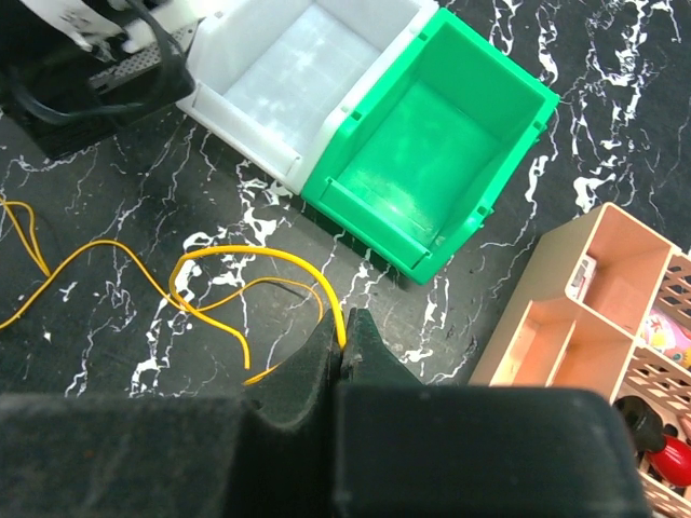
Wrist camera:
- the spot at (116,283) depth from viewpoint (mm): 363
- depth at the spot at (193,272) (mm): 373
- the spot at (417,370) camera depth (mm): 380
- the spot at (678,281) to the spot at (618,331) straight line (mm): 100
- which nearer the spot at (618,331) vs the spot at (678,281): spot at (618,331)
